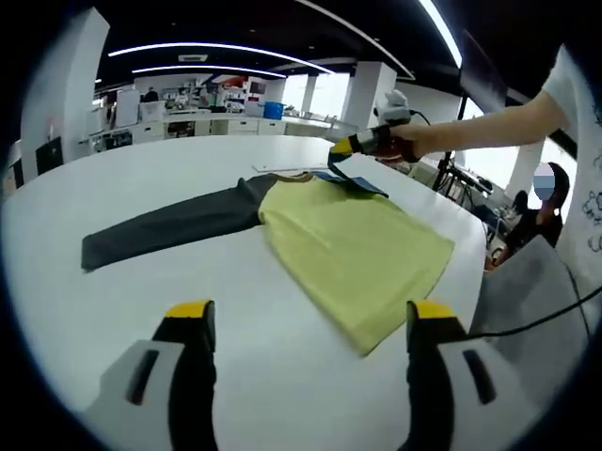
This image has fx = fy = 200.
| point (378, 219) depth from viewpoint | 0.41 m |
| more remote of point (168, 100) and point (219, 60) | Point (219, 60) |
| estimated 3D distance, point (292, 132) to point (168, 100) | 4.13 m |
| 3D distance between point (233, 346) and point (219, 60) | 7.38 m |
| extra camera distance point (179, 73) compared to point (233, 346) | 3.61 m |
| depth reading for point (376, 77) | 3.50 m |
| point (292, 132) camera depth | 2.90 m |
